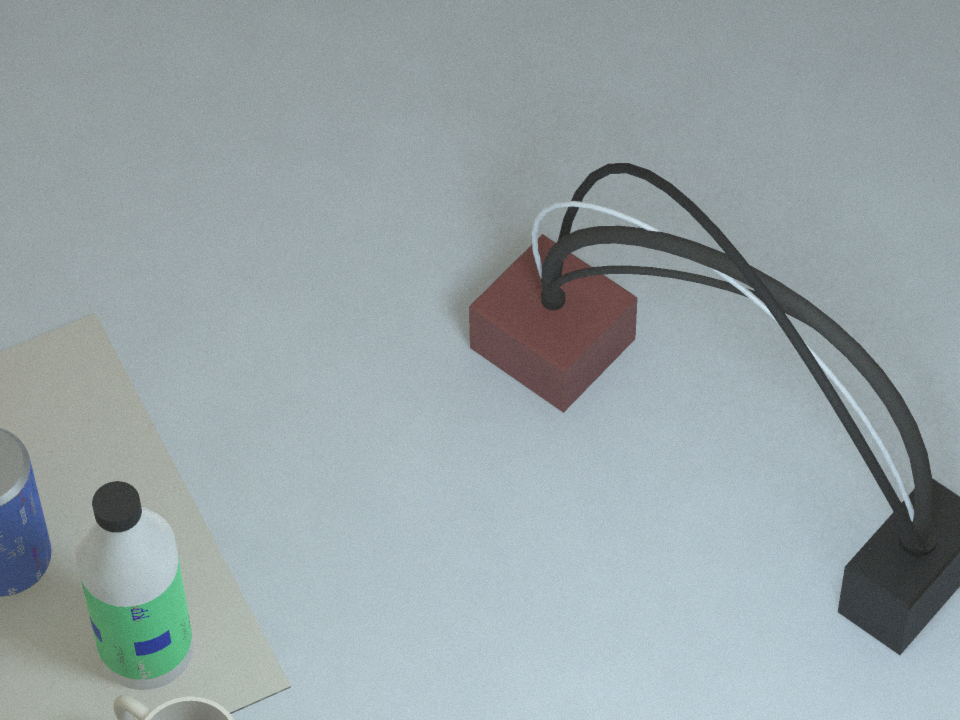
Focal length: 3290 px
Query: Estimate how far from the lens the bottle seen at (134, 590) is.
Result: 6.9 feet
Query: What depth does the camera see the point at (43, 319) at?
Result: 7.8 feet
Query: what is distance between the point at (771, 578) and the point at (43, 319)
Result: 1.8 feet
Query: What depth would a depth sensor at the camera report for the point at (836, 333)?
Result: 6.8 feet
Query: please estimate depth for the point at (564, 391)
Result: 7.5 feet
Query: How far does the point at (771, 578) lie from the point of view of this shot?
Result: 7.4 feet
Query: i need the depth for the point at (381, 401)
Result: 7.6 feet
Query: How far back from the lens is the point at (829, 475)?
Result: 7.5 feet
